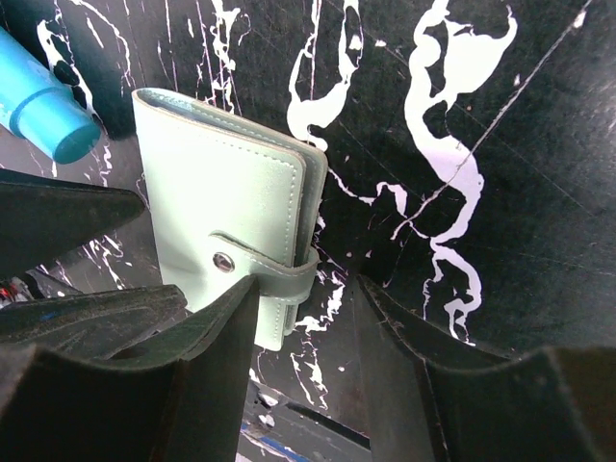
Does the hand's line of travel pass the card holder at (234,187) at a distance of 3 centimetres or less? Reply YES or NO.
NO
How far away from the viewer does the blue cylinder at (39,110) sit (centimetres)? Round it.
approximately 16 centimetres
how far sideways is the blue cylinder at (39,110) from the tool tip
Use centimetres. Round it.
left 11 centimetres
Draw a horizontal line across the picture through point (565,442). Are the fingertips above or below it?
above
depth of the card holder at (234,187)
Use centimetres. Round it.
approximately 13 centimetres
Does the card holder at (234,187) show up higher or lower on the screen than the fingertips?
higher
